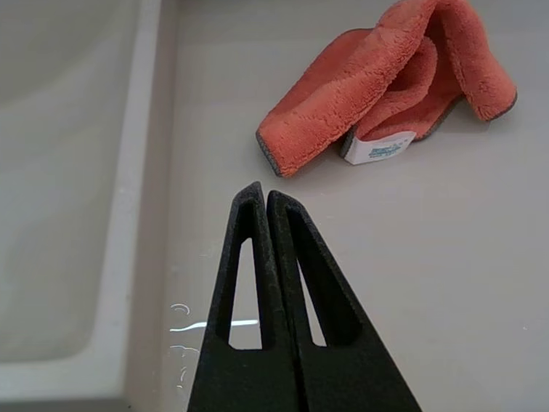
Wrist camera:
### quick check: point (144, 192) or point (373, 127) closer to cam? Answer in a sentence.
In the comparison between point (144, 192) and point (373, 127), the closer to the camera is point (144, 192).

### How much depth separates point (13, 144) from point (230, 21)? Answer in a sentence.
The camera's distance to point (230, 21) is greater than its distance to point (13, 144) by 65 mm.

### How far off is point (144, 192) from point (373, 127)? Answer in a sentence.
Measured point to point, point (373, 127) and point (144, 192) are 168 mm apart.

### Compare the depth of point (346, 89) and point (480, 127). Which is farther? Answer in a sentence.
Seen from the camera, of point (346, 89) and point (480, 127) the further one is point (480, 127).

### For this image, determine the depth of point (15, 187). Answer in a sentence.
Point (15, 187) is at a depth of 350 mm.

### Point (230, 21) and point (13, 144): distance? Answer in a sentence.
Measured point to point, point (230, 21) and point (13, 144) are 228 mm apart.

